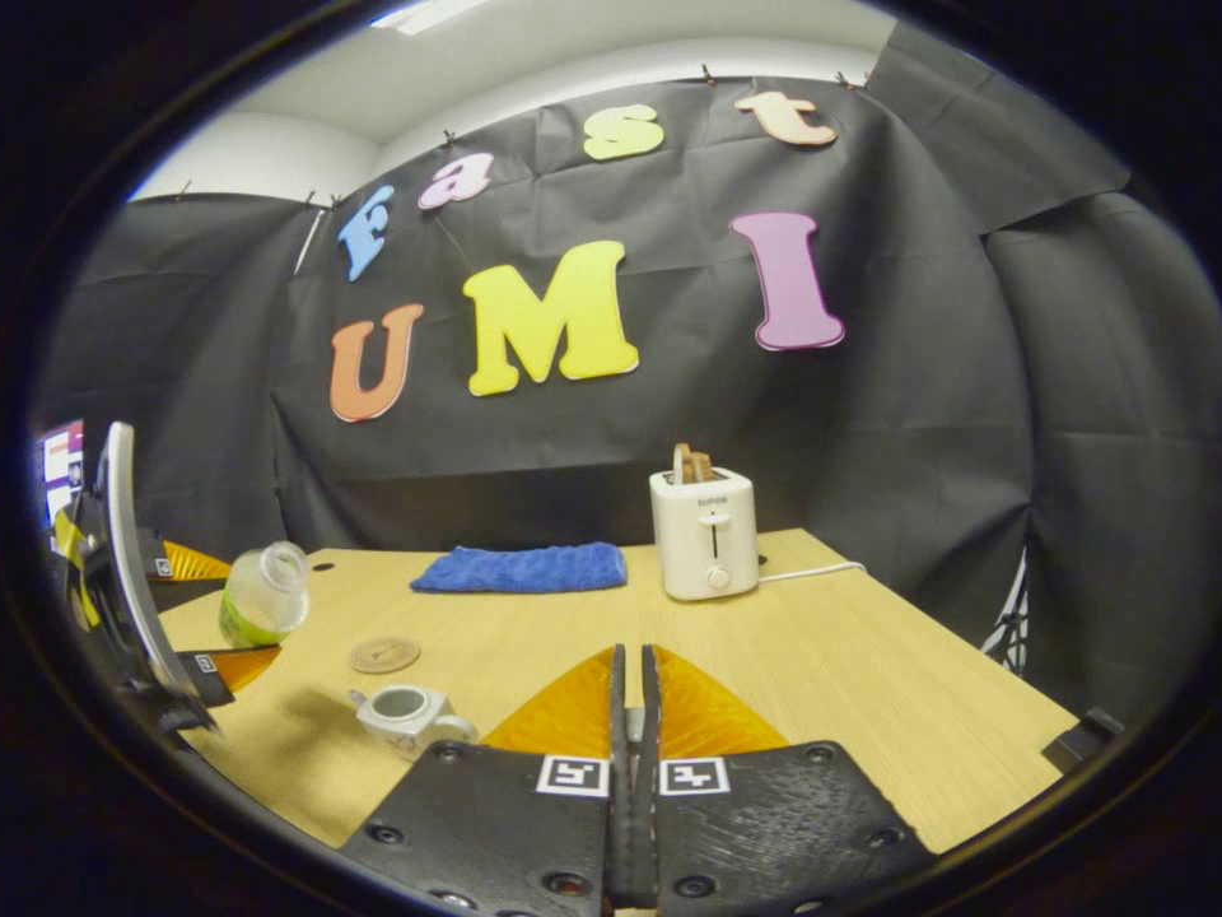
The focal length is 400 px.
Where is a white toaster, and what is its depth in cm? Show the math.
Pixel: (702, 511)
Edges: (656, 538), (755, 528)
Apparent size = √((755 - 656)² + (538 - 528)²) = 100 px
Real size ≈ 12.5 cm
Depth = focal length · real size / apparent size = 400 · 12.5 / 100 = 50.0 cm
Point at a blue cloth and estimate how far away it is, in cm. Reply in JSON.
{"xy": [577, 568], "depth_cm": 61.7}
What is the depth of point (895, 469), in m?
0.61
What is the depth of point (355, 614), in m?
0.45
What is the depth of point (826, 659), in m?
0.31
